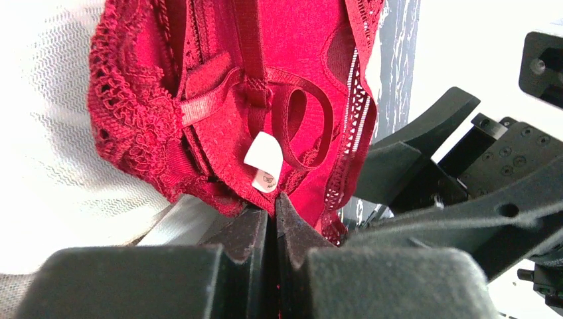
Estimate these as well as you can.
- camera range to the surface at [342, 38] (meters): 0.153
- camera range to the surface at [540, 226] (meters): 0.136
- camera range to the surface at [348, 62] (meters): 0.156
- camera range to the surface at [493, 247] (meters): 0.148
